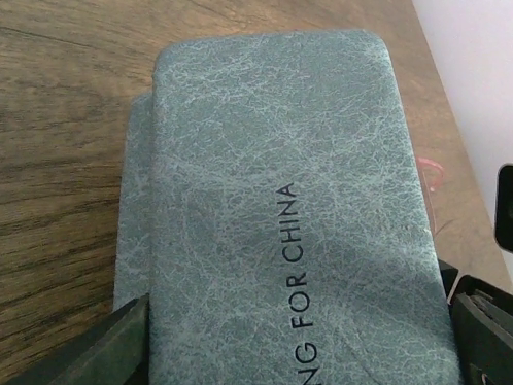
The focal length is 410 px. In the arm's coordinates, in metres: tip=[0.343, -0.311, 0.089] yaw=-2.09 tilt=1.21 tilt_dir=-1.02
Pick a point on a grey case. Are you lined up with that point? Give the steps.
Grey case: pixel (297, 296)
Spot straight below the gripper: (307, 321)
Gap right in the image ≈ -0.012 m
Gap up in the image ≈ 0.002 m
Image right, in the arm's axes = (cos(yaw), sin(yaw)) = (cos(-2.09), sin(-2.09)) = (-0.496, -0.868)
Image up, in the arm's axes = (-sin(yaw), cos(yaw)) = (0.868, -0.496)
Move = gap right * image right + gap up * image up = -0.012 * (-0.496, -0.868) + 0.002 * (0.868, -0.496) = (0.008, 0.009) m
Goal = tip + move = (0.343, -0.311) + (0.008, 0.009) = (0.351, -0.302) m
Distance to move = sqrt(0.008^2 + 0.009^2) = 0.012 m
Lined up (within 0.02 m)? 0.012 < 0.02, so yes
